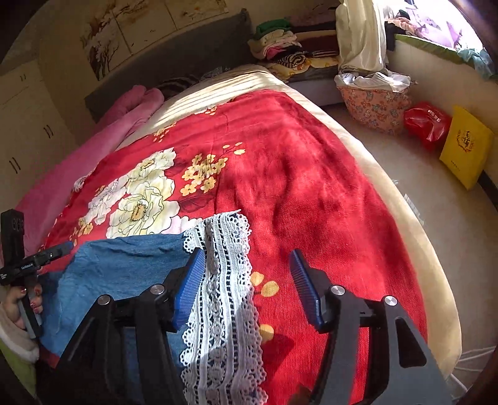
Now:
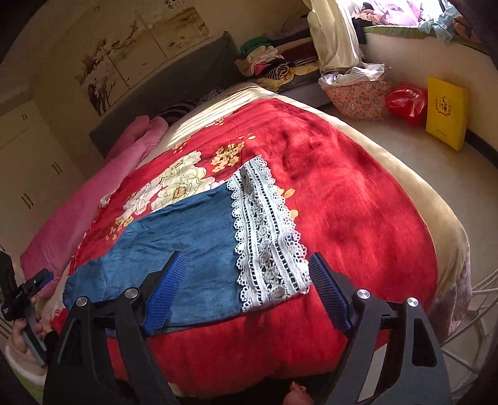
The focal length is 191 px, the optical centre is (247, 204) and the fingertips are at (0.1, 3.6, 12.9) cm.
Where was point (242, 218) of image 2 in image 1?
[195, 313]
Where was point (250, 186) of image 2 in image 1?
[213, 263]
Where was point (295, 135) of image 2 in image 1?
[302, 171]
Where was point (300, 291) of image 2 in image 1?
out of view
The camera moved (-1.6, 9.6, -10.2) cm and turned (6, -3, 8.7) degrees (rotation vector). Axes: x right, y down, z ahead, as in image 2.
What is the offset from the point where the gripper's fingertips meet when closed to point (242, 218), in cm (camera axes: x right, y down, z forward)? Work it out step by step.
Match in image 1: (195, 313)
Lens distortion: too large to triangulate
Depth by eye ≈ 23.4 cm
Right of the camera = (x - centre x) · depth / focal length = (242 - 247) · 23.4 / 191 = -0.6 cm
Down from the camera = (y - centre y) · depth / focal length = (218 - 204) · 23.4 / 191 = 1.7 cm
From the fingertips = (right, down, depth) - fingertips = (-0.6, 1.7, 23.4) - (0.1, 3.6, 12.9) = (-0.7, -1.9, 10.5) cm
Would the fingertips close on that exact spot? no
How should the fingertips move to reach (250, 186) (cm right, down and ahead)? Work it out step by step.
Match in image 1: (213, 263)
Lens distortion: small
Corrected for the turn = (213, 263) rotated by (-6, 3, -8.7) degrees = (233, 289)
Shift in y = 289 - 186 = 103 px
Pixels from centre = 289 - 204 = 85 px
Depth = (focal length · move down - pixels from centre · move ahead) / shift = (191 · 9.6 - 85 · (-10.2)) / 103 = (1833.6 - (-867)) / 103 = 2700.6 / 103 = 26.2 cm
Right of the camera = (x - centre x) · depth / focal length = (250 - 247) · 26.2 / 191 = 0.4 cm
Down from the camera = (y - centre y) · depth / focal length = (186 - 204) · 26.2 / 191 = -2.5 cm
From the fingertips = (right, down, depth) - fingertips = (0.4, -2.5, 26.2) - (0.1, 3.6, 12.9) = (0.3, -6.1, 13.3) cm
Would the fingertips close on that exact spot? no
